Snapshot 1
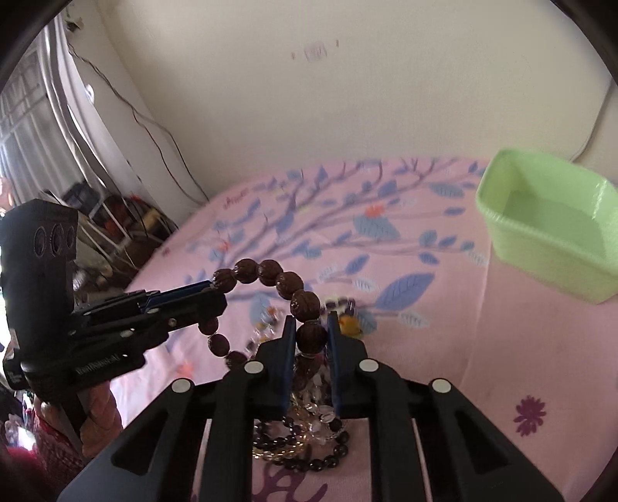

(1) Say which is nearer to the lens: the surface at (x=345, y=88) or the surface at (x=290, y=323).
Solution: The surface at (x=290, y=323)
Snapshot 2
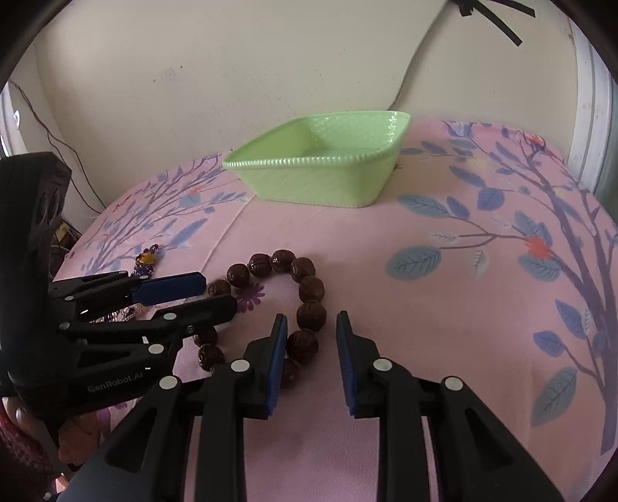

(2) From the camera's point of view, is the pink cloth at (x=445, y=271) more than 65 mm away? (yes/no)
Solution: Yes
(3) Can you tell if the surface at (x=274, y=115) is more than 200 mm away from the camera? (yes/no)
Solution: Yes
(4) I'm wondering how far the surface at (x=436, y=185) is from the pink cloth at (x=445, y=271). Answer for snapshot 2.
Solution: 107 mm
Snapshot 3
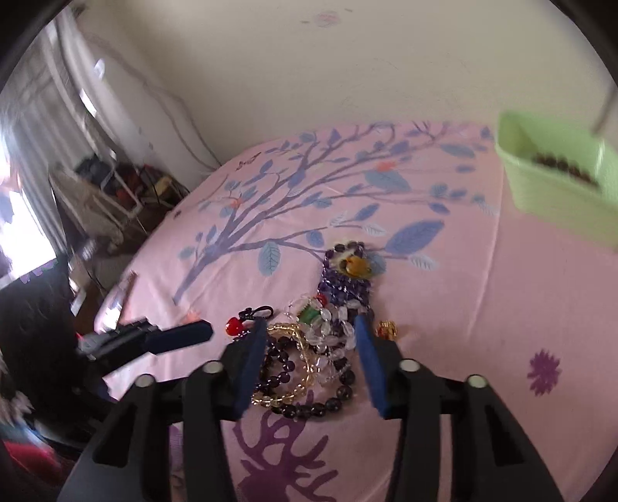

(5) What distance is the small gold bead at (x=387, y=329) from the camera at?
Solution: 134 mm
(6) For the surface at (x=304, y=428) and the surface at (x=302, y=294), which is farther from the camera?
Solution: The surface at (x=302, y=294)
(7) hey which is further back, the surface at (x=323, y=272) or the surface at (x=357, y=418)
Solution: The surface at (x=323, y=272)
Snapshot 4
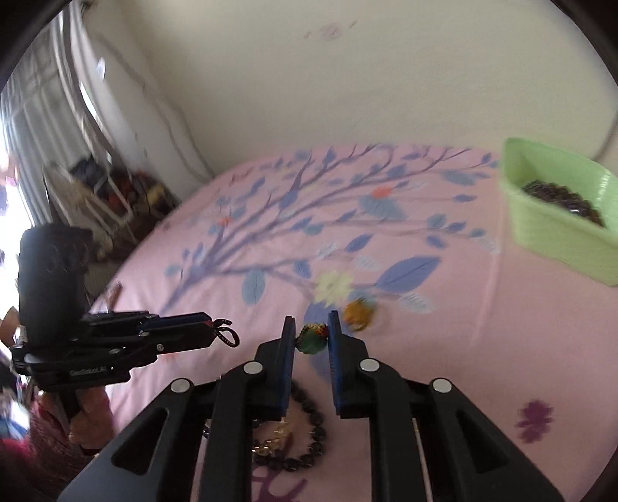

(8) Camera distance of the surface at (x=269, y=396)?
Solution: 68 mm
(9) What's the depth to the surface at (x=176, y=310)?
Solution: 239 mm
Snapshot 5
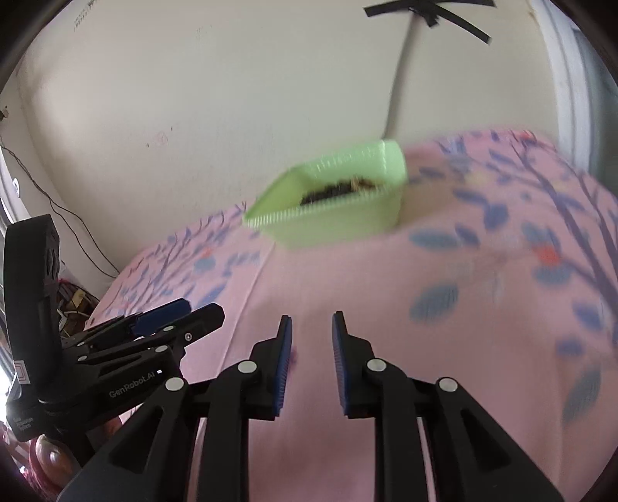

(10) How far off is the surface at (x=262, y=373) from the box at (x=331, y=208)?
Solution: 149 mm
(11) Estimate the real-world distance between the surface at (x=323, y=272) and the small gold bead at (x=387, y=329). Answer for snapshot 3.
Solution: 75 mm
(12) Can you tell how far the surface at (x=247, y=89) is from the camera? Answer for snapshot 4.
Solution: 373 mm
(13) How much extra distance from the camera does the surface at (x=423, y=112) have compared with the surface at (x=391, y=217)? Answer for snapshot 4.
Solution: 35 mm
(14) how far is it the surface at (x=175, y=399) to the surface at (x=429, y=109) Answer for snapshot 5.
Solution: 414 mm
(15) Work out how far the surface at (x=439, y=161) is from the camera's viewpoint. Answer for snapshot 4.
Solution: 269 mm
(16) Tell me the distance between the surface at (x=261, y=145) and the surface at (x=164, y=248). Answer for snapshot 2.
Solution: 169 mm
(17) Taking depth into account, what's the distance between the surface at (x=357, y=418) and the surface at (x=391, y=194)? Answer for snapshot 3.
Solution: 198 mm
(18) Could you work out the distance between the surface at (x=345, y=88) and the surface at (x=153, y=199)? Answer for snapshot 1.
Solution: 619 mm
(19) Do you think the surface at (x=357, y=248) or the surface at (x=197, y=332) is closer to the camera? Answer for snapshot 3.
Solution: The surface at (x=197, y=332)
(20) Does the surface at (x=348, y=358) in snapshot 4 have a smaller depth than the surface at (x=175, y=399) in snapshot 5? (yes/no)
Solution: No
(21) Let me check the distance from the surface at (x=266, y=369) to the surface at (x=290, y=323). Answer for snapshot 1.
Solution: 34 mm
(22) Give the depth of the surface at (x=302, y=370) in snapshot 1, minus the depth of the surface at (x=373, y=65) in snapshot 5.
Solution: -122 mm
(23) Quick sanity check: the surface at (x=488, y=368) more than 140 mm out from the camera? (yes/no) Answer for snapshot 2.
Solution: No
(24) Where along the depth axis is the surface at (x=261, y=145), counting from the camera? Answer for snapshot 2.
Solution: 261 mm
